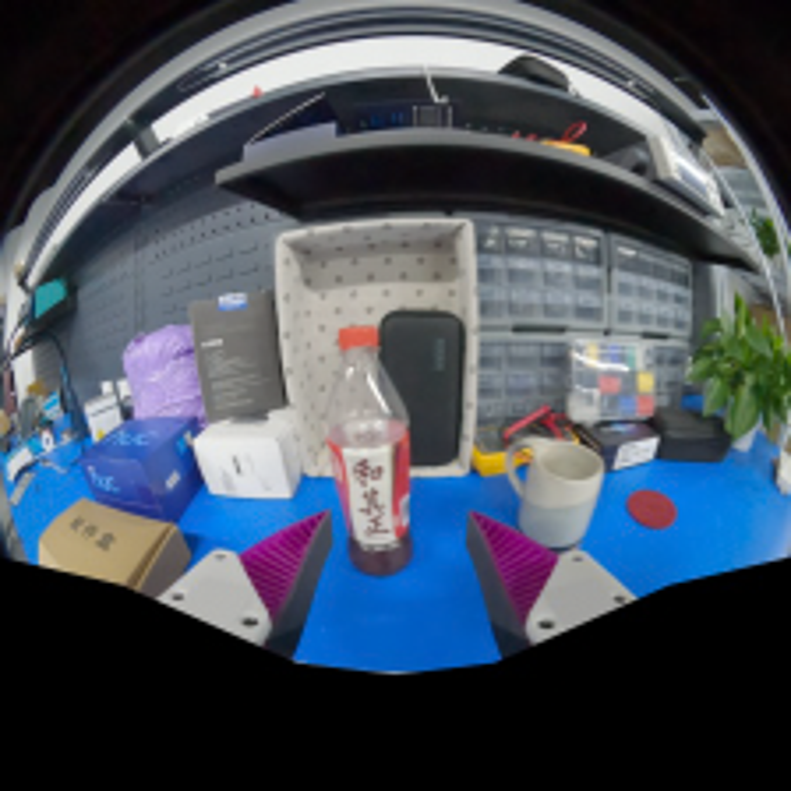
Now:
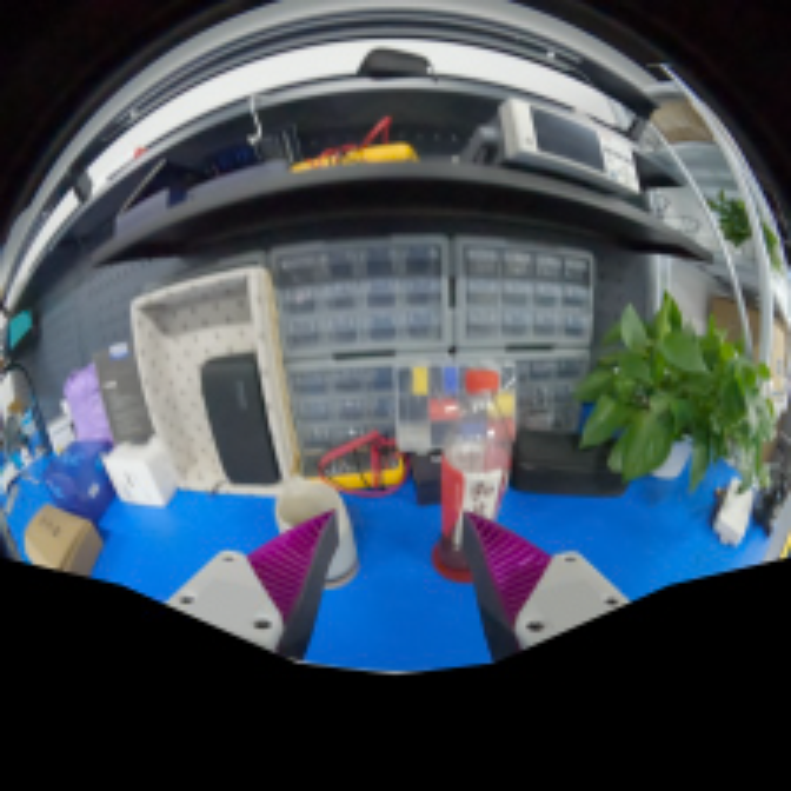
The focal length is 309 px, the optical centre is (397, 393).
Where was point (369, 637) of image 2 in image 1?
hidden
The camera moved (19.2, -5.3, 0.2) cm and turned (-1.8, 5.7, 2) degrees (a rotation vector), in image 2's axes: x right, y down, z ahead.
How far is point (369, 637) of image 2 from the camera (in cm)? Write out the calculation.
Same point in image 1: hidden, so can't triangulate
Estimated depth ≈ 23.8 cm
